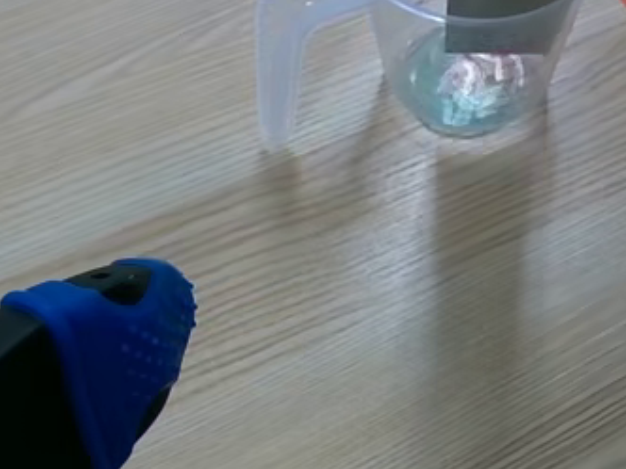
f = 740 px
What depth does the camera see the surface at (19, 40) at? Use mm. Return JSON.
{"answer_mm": 376}
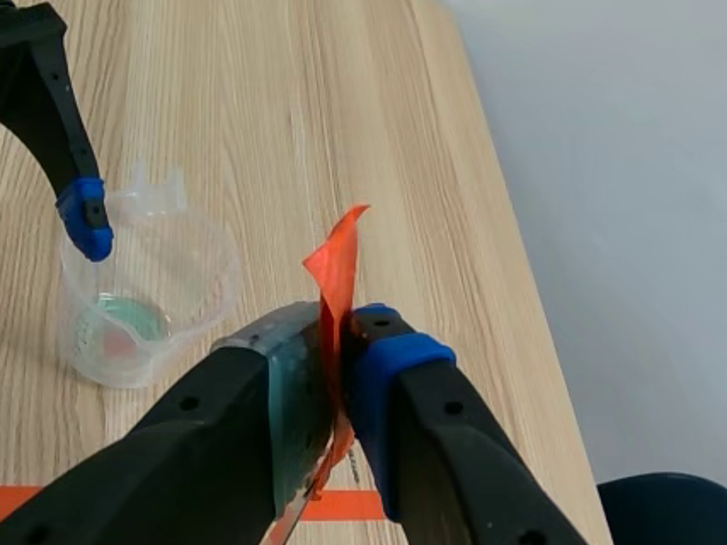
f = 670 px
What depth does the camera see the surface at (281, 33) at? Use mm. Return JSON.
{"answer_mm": 678}
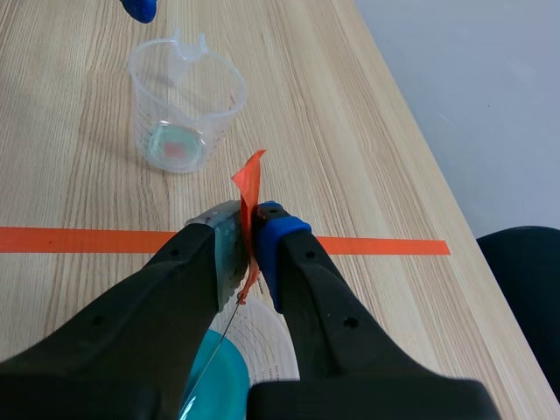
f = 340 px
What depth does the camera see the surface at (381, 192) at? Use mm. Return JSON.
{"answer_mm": 437}
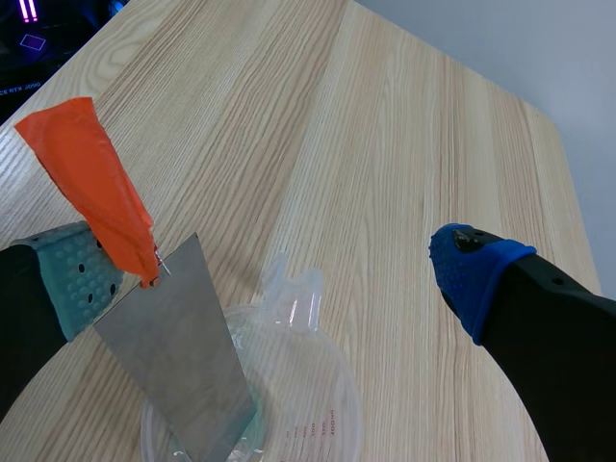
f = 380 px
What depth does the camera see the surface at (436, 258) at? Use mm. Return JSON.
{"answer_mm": 106}
